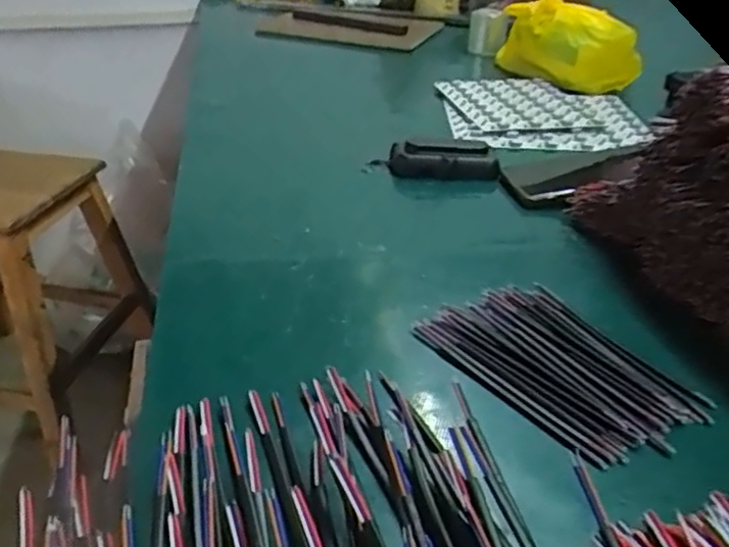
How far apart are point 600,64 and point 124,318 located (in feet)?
3.61

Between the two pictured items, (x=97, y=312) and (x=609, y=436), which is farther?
(x=97, y=312)

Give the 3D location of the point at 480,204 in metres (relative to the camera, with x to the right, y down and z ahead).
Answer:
(0.116, -0.069, 0.647)

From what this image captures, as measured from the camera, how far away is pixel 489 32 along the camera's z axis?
3.026ft

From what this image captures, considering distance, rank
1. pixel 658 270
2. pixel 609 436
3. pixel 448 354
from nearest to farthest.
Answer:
pixel 609 436 → pixel 448 354 → pixel 658 270

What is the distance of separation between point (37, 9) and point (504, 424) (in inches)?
58.53

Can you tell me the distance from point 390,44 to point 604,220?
0.65 m

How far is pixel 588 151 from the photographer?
2.192ft

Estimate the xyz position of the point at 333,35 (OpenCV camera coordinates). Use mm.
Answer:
(-54, -410, 1112)

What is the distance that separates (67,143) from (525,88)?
1.04 metres

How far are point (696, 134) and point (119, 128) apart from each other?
4.050 feet

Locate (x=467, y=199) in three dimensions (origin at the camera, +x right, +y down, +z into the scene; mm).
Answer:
(103, -74, 647)

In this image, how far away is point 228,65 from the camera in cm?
134.7

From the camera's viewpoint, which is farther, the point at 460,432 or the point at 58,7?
the point at 58,7

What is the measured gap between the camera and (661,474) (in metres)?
0.32

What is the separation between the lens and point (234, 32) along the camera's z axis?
1.30 meters

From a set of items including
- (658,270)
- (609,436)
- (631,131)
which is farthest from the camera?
(631,131)

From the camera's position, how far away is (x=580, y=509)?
29.4 centimetres

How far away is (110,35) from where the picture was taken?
4.636 feet

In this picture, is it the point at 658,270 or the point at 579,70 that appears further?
the point at 579,70

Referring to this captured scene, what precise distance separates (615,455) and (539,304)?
0.13 meters

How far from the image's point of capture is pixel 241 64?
131.5cm

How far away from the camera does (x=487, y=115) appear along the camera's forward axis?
0.74 metres
